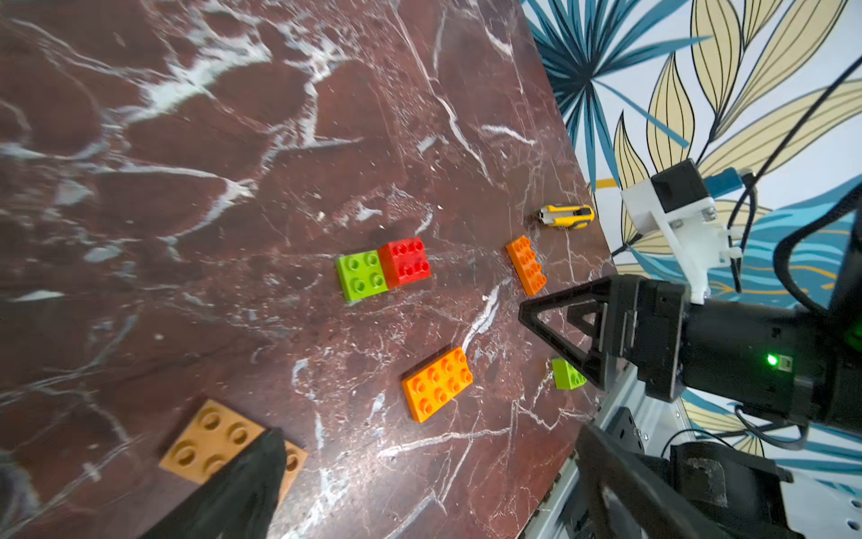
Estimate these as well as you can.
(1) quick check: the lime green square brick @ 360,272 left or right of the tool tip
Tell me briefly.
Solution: Going by the photo, left.
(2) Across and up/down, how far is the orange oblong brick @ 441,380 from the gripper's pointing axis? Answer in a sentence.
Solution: To center the orange oblong brick @ 441,380 on the tool axis, the gripper moves 1.0 cm right and 10.5 cm down.
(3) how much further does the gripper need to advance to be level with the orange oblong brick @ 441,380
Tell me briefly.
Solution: Approx. 12.4 cm.
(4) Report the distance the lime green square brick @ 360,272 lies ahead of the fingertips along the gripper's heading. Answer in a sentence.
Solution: The lime green square brick @ 360,272 is 14.2 cm ahead.
